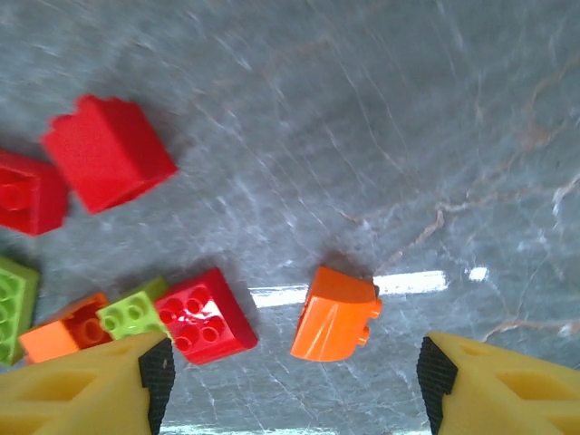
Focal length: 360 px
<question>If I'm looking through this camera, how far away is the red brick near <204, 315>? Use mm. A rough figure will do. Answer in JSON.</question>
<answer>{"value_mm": 171}</answer>
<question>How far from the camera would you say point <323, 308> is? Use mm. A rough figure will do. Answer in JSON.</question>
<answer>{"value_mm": 148}</answer>
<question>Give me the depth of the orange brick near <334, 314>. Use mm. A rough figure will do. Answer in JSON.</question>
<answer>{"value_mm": 149}</answer>
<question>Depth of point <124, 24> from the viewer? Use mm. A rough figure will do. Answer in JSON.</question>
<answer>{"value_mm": 161}</answer>
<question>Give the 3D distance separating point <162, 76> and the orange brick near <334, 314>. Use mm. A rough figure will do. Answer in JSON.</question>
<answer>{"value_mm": 133}</answer>
